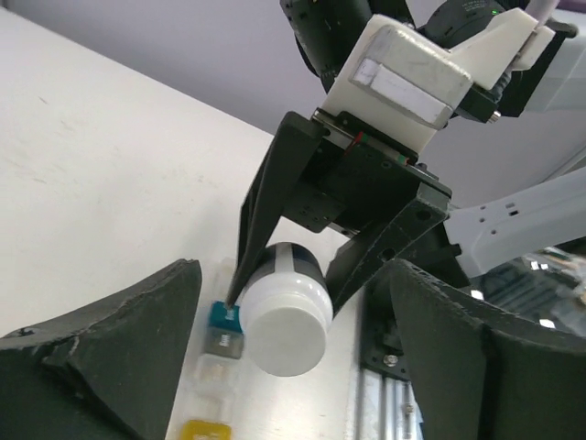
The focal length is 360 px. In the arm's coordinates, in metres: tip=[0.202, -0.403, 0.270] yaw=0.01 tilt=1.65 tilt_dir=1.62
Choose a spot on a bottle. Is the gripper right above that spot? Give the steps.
Bottle: at (286, 306)
Where the gripper would land: (271, 302)
Offset right in the image ≈ 0.006 m
Offset up in the image ≈ -0.003 m
Image right, in the arm's axes = (cos(yaw), sin(yaw)) = (cos(0.01), sin(0.01)) = (1.000, 0.010)
Image up, in the arm's axes = (-sin(yaw), cos(yaw)) = (-0.010, 1.000)
Move = offset right × image right + offset up × image up = 0.006 × (1.000, 0.010) + (-0.003) × (-0.010, 1.000) = (0.006, -0.003) m
Goal = tip + move = (0.202, -0.403) + (0.006, -0.003) = (0.208, -0.406) m
Length of the move = √(0.006² + (-0.003)²) = 0.007 m
Lined up (within 0.02 m)? 0.007 < 0.02, so yes
